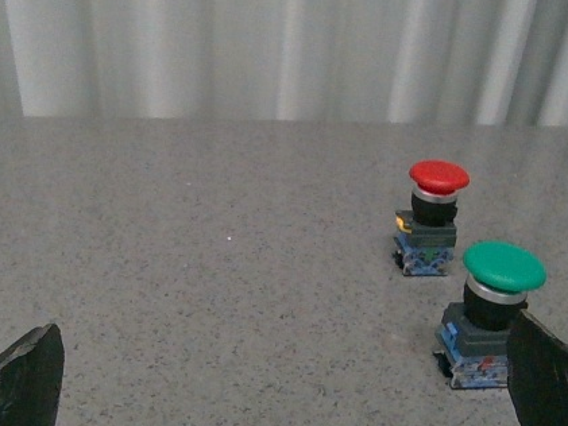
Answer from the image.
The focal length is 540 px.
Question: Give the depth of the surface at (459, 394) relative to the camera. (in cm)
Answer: Around 30.1cm.

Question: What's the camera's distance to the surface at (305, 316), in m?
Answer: Around 0.348m.

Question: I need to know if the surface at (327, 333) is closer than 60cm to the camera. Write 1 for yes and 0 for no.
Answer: 1

